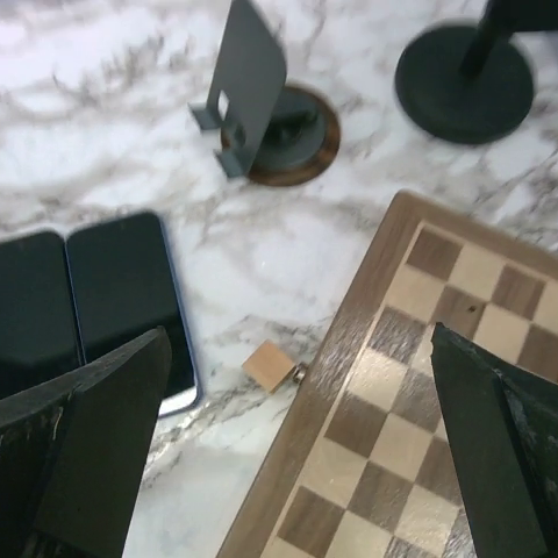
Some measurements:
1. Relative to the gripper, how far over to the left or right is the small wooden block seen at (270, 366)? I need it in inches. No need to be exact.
left by 1
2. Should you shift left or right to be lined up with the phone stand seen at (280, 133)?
left
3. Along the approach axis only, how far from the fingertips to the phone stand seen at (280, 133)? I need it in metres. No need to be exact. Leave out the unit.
0.23
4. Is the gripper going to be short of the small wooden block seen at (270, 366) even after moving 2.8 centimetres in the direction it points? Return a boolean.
True
